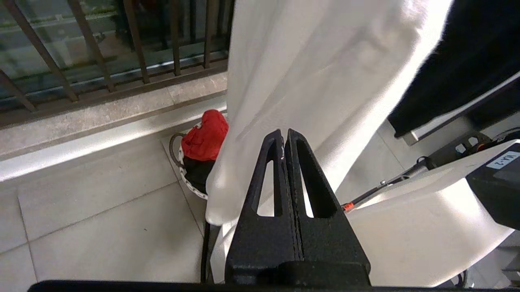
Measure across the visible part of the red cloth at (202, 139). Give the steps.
Physical span ≈ 19.5 cm
Endpoints: (195, 159), (215, 109)
Span in pixels = √((215 − 195)² + (159 − 109)²) = 54 px
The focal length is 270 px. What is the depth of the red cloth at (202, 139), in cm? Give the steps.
Depth = focal length × physical span / span in pixels = 270 × 19.5 / 54 = 97.5 cm
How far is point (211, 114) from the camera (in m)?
0.971
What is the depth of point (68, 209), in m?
1.036
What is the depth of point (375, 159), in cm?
143.7
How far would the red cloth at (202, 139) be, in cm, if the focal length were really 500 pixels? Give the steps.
Depth = focal length × physical span / span in pixels = 500 × 19.5 / 54 = 180.6 cm
